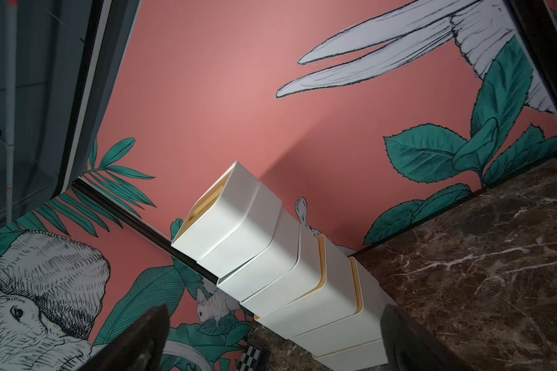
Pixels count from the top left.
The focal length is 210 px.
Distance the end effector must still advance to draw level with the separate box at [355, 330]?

Approx. 8.1 in

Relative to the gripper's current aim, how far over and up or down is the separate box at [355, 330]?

Right: 6.4 in; down: 12.9 in

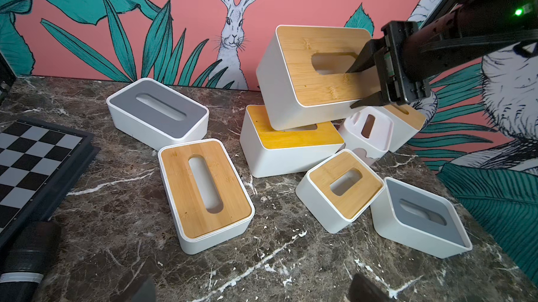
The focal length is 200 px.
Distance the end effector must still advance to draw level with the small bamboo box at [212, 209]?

Approx. 8.1 in

